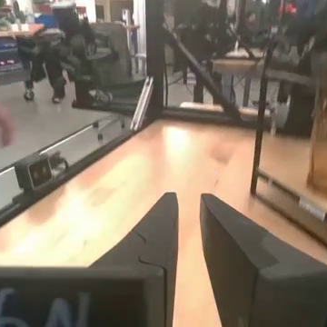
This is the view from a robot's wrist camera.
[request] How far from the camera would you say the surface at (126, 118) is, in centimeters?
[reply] Close to 79.6 centimeters.
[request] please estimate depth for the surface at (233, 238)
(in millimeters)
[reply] 73 millimeters.
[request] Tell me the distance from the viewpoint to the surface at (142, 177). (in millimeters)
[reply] Around 506 millimeters.
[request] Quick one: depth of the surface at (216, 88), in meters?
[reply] About 0.729 meters.
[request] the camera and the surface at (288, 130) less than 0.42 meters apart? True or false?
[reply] false
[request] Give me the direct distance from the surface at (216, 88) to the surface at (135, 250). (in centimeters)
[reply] That's roughly 70.7 centimeters.
